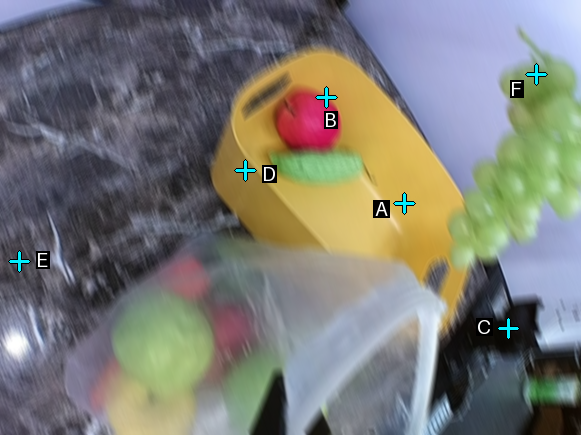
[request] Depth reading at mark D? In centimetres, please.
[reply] about 24.2 cm
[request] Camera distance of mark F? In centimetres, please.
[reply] about 10.6 cm
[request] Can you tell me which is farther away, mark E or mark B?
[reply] mark B
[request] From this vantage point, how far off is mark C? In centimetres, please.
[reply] about 38.1 cm
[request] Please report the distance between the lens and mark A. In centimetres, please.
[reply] about 42.0 cm
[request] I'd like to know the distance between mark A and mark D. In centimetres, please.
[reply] about 27.0 cm
